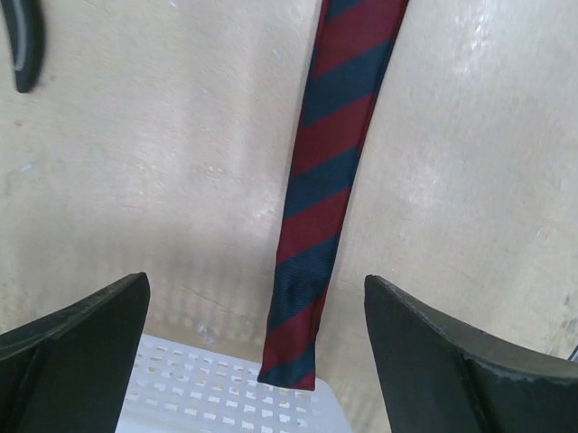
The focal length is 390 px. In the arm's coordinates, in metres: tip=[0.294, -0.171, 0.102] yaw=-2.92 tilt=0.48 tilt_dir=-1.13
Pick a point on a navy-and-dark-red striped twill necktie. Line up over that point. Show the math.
Navy-and-dark-red striped twill necktie: pixel (358, 26)
Going straight down, the gripper lands at: (278, 201)
Gap right in the picture ~ 0.038 m
Gap up in the picture ~ 0.096 m
Picture right, in the arm's axes = (cos(yaw), sin(yaw)) = (cos(-2.92), sin(-2.92)) = (-0.976, -0.220)
Picture up, in the arm's axes = (-sin(yaw), cos(yaw)) = (0.220, -0.976)
Move = gap right * picture right + gap up * picture up = 0.038 * (-0.976, -0.220) + 0.096 * (0.220, -0.976) = (-0.016, -0.102) m
Target = tip + move = (0.294, -0.171) + (-0.016, -0.102) = (0.278, -0.273) m
Distance to move = sqrt((-0.016)**2 + (-0.102)**2) = 0.103 m
Already lined up (within 0.02 m)? 0.103 >= 0.02, so no
